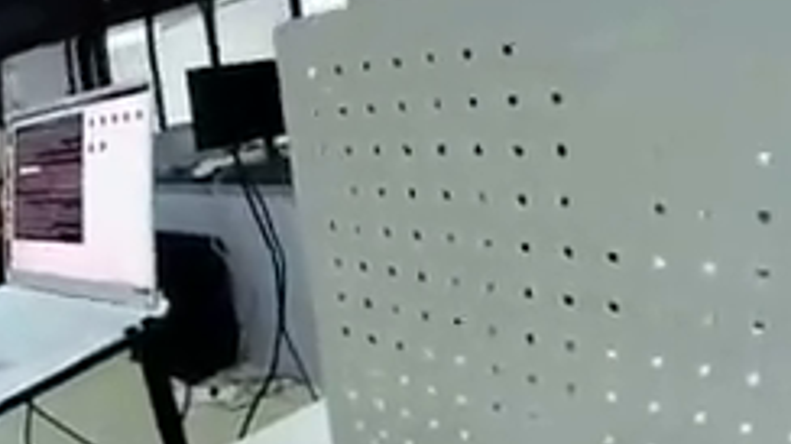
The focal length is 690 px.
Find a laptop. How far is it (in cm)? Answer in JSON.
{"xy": [82, 160], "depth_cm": 78.4}
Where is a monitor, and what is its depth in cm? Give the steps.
Position in the image: (241, 111)
Edges: (230, 66), (241, 143)
Span in the image = sqrt((241 - 230)^2 + (143 - 66)^2) = 78 px
Actual span ≈ 32.7 cm
Depth = focal length * actual span / span in the image = 690 * 32.7 / 78 = 289.3 cm
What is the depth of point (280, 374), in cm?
257.5
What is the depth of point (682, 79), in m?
0.26
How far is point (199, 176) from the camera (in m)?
2.73
